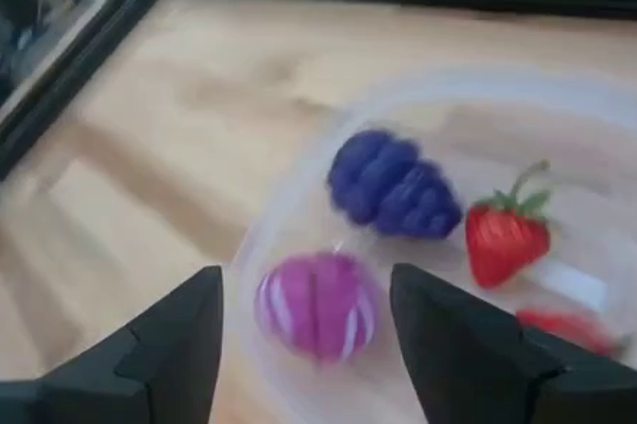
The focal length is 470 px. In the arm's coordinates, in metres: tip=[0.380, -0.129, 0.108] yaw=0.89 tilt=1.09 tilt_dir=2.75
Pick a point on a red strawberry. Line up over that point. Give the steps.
Red strawberry: pixel (574, 328)
Where the gripper would land: (431, 403)
Gap right in the picture: about 0.059 m
Gap up in the picture: about 0.016 m
Picture right, in the arm's axes = (cos(yaw), sin(yaw)) = (cos(0.89), sin(0.89)) = (0.629, 0.777)
Picture up, in the arm's axes = (-sin(yaw), cos(yaw)) = (-0.777, 0.629)
Move = gap right * picture right + gap up * picture up = 0.059 * (0.629, 0.777) + 0.016 * (-0.777, 0.629) = (0.025, 0.056) m
New position = tip + move = (0.380, -0.129) + (0.025, 0.056) = (0.405, -0.073) m
Distance to move = sqrt(0.025^2 + 0.056^2) = 0.061 m
Lined up to begin with (within 0.02 m)? 0.061 >= 0.02, so no
